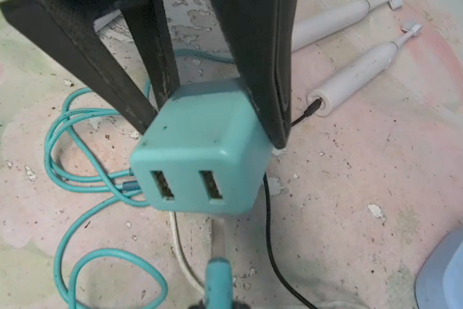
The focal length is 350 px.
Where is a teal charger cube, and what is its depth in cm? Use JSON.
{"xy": [201, 157], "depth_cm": 10.6}
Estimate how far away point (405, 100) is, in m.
0.367
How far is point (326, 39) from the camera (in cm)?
37.8
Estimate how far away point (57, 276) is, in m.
0.202
